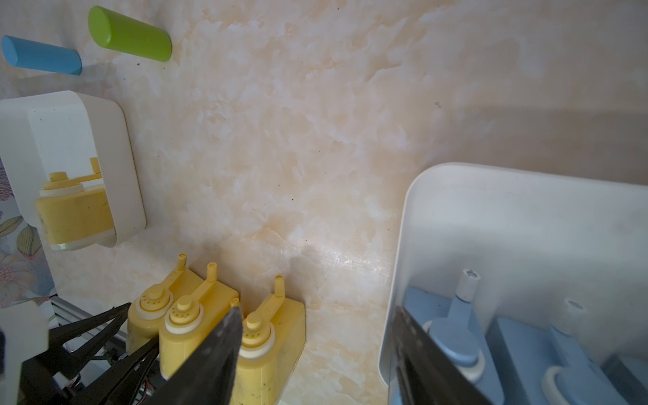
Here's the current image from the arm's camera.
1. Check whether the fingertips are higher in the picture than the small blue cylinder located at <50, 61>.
No
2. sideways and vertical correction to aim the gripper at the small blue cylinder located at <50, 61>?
Left: 0.327 metres / up: 0.101 metres
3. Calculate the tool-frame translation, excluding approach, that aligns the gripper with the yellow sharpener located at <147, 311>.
Left: 0.184 metres / down: 0.126 metres
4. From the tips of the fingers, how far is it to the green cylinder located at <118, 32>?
0.271 metres
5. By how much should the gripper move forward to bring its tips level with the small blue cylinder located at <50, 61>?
0.248 metres
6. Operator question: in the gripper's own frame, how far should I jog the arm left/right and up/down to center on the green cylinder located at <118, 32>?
Left: 0.175 metres / up: 0.118 metres
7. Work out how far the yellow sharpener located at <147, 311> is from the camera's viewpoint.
0.244 metres
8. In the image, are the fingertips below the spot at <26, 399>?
No
